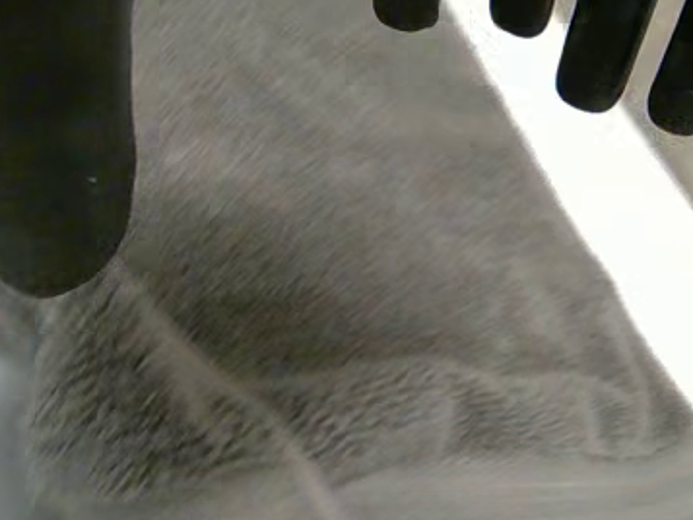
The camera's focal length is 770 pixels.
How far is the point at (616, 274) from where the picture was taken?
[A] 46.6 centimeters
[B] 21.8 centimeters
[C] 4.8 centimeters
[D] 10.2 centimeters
[A] 46.6 centimeters
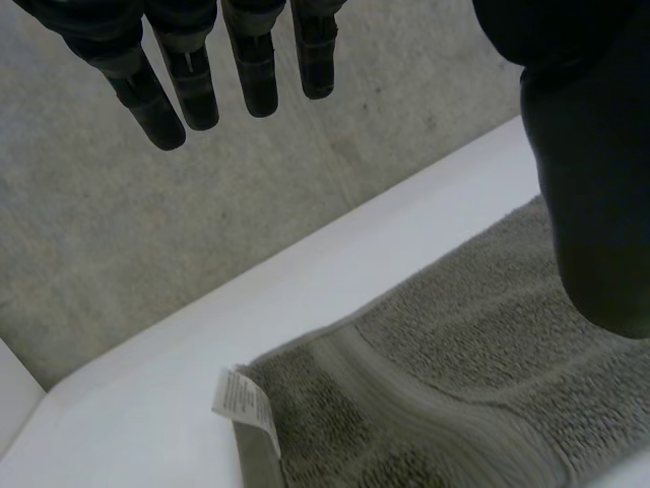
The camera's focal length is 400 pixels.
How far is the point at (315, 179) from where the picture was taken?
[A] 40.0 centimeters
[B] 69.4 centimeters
[B] 69.4 centimeters
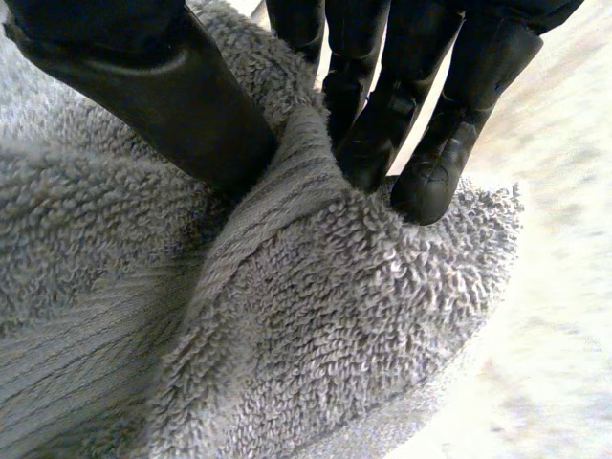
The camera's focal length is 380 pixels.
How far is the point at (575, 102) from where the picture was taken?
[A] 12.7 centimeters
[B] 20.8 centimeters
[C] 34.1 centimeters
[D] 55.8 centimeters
[D] 55.8 centimeters
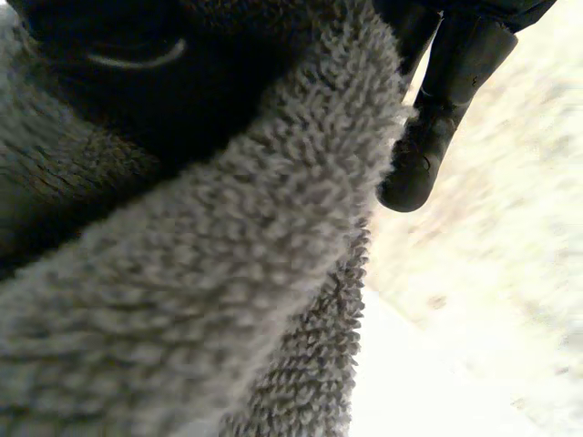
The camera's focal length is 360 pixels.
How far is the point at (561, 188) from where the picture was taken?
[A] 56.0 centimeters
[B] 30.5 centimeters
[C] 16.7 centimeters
[A] 56.0 centimeters
